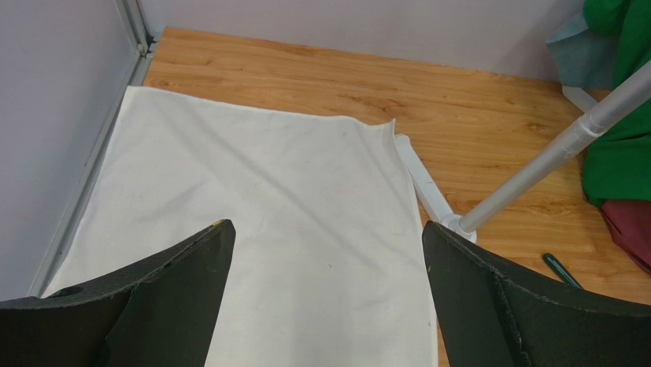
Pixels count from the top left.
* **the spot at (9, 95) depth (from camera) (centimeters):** 37.9
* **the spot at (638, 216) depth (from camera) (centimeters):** 53.3
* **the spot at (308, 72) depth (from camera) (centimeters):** 65.1
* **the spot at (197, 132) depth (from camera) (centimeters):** 53.5
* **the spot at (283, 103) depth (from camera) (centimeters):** 59.9
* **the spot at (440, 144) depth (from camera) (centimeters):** 60.6
